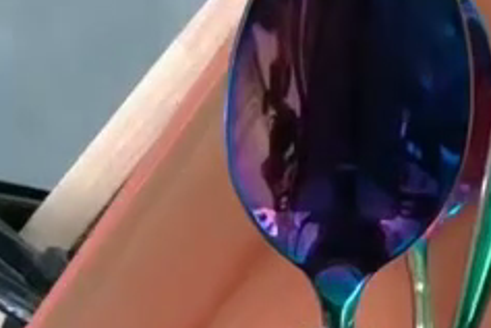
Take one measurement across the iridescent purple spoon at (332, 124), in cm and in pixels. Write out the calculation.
Actual size ≈ 3.5 cm
Endpoints: (227, 103), (462, 150)
Apparent size = √((462 − 227)² + (150 − 103)²) = 240 px
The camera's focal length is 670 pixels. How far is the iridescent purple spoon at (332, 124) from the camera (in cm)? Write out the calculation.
Depth = focal length × actual size / apparent size = 670 × 3.5 / 240 = 9.8 cm
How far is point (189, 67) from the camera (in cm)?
18.2
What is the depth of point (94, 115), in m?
0.914
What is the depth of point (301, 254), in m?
0.101
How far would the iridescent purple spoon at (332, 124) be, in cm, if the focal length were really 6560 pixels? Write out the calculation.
Depth = focal length × actual size / apparent size = 6560 × 3.5 / 240 = 95.7 cm
